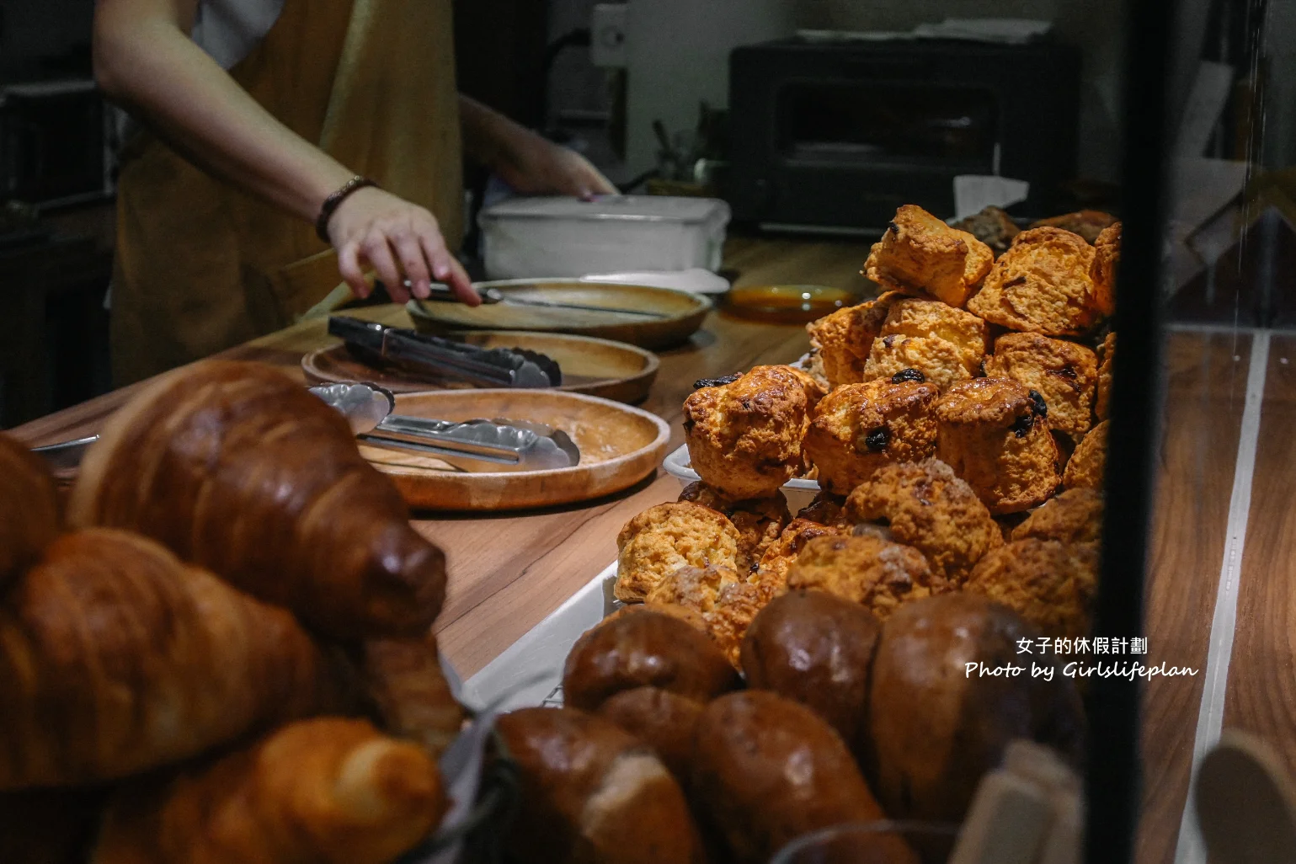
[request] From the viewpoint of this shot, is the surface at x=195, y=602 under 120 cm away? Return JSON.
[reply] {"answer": true}
